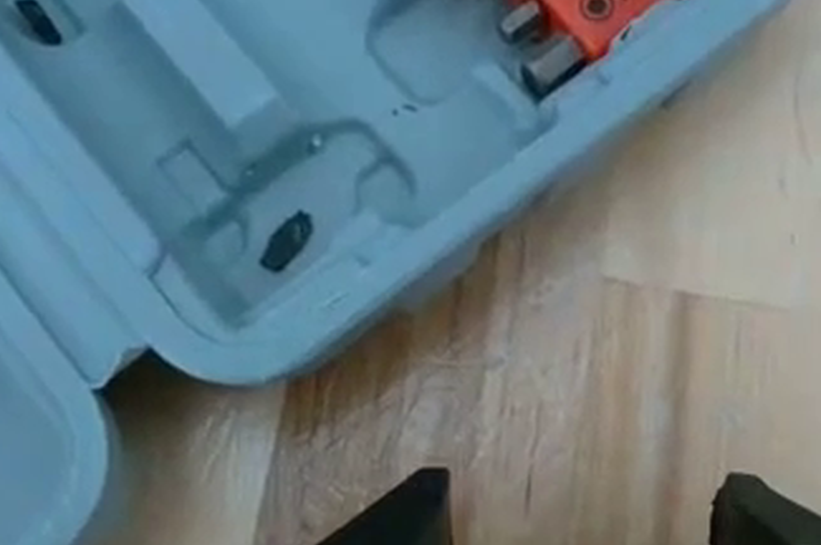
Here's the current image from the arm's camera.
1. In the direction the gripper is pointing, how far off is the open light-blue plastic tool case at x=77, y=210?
approx. 6 mm
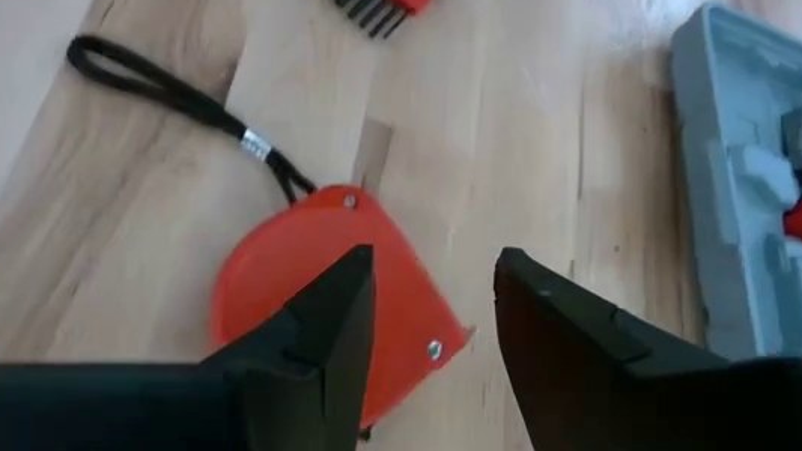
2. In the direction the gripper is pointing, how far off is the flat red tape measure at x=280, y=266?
approx. 10 mm
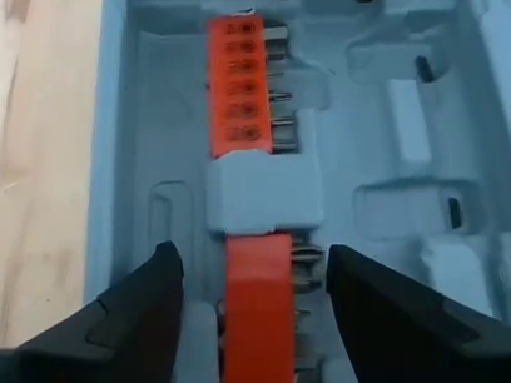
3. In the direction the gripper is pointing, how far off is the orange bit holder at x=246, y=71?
approx. 27 mm
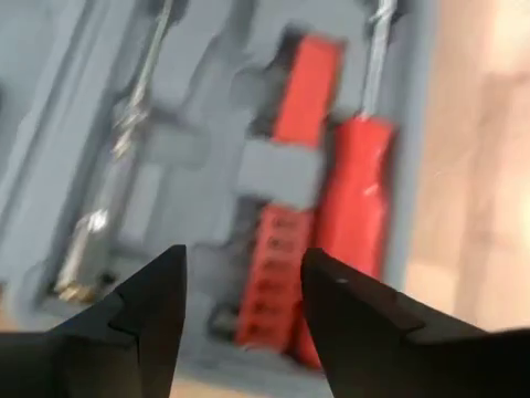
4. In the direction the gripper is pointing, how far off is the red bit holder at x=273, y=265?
approx. 15 mm
